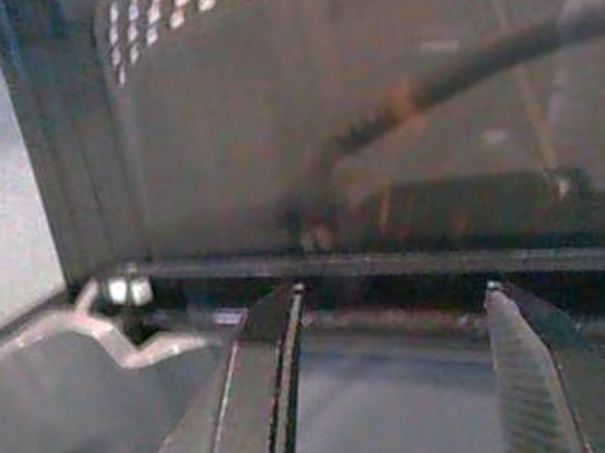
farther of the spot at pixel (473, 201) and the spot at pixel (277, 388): The spot at pixel (473, 201).
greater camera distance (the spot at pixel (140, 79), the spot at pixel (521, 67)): The spot at pixel (140, 79).
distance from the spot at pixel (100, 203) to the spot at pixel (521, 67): 22.1 centimeters.
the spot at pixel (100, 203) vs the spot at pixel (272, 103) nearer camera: The spot at pixel (272, 103).
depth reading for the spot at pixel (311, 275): 29.4 centimeters.
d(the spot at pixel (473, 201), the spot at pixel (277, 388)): 18.3 centimeters.
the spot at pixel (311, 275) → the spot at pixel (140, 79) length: 11.8 centimeters.
